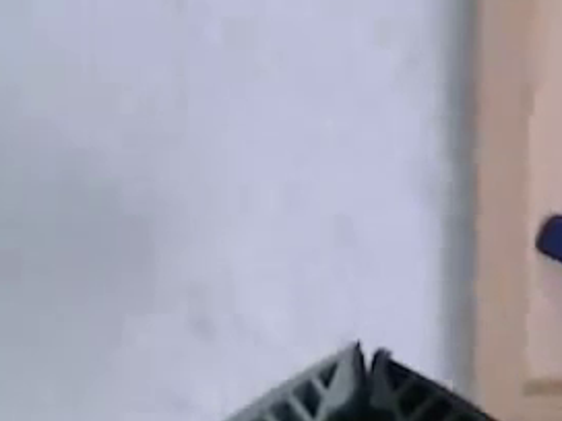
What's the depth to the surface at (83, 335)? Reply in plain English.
Looks like 19.9 cm.
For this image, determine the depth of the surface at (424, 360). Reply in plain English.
Maybe 18.7 cm.
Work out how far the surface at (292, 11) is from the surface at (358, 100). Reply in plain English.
I'd say 2.2 cm.
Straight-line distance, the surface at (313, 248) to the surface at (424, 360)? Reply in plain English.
Somewhere around 3.2 cm.
